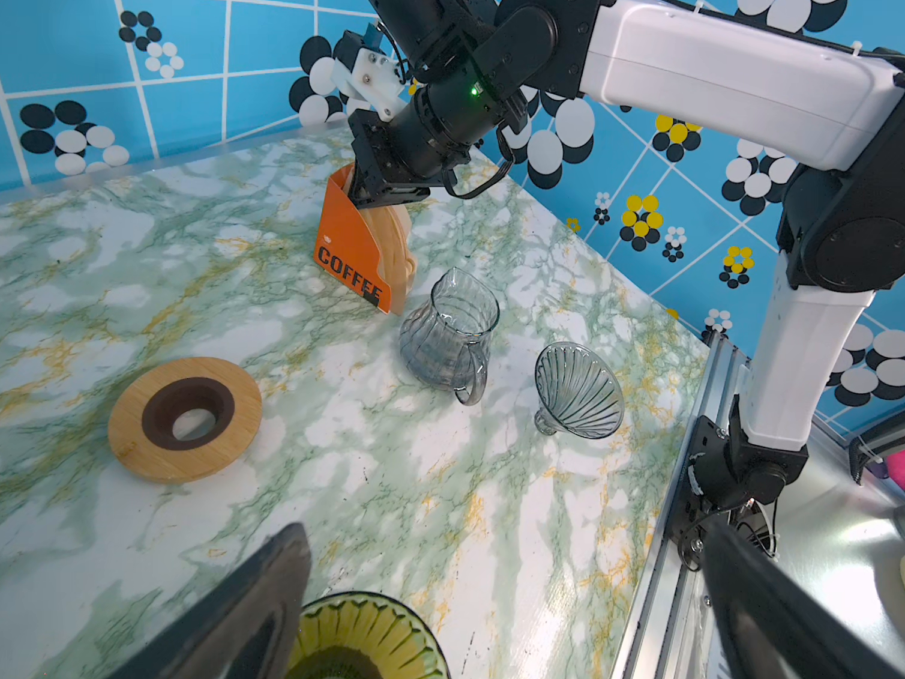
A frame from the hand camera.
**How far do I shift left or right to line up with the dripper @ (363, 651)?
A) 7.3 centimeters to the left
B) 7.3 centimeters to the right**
A)

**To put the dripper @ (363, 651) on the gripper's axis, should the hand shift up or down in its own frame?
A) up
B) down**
B)

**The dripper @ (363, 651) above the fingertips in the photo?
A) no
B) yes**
A)

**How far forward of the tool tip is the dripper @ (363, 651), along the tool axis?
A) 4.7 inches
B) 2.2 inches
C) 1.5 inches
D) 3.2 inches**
B)

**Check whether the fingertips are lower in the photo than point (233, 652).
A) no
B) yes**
A)

